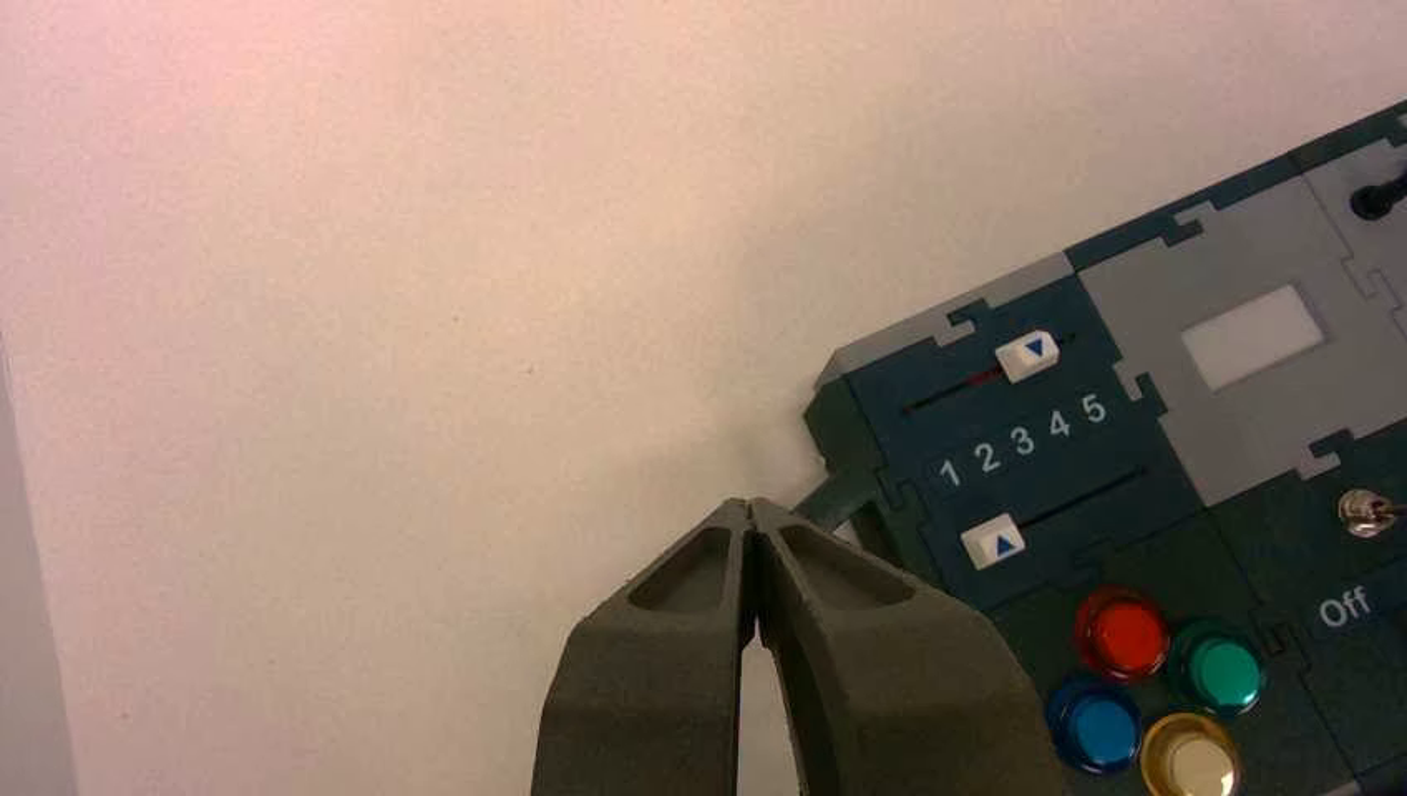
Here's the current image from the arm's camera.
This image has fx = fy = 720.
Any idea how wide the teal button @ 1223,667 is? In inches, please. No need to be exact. Maybe 1 in.
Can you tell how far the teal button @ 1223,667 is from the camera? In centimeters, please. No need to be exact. Roughly 24 cm.
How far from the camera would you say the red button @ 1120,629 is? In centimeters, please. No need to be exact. It's 25 cm away.
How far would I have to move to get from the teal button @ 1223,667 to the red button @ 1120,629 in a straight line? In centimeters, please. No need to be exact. Around 4 cm.
